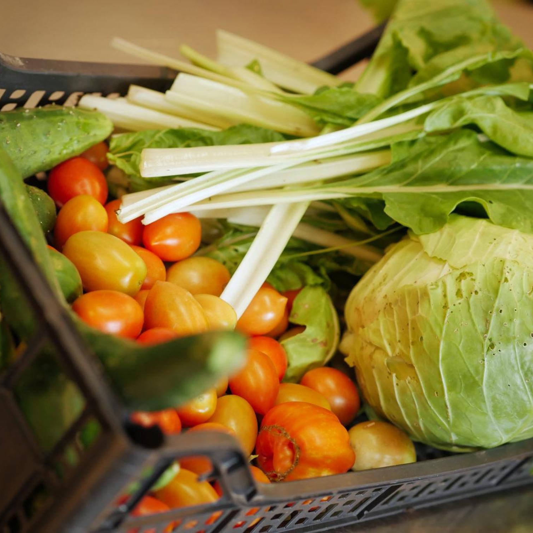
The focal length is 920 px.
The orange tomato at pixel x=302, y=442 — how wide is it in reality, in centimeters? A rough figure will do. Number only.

6

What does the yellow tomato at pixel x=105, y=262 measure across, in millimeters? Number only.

41

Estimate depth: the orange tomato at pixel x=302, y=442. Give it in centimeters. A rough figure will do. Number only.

60

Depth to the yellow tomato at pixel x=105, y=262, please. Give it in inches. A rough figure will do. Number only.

25

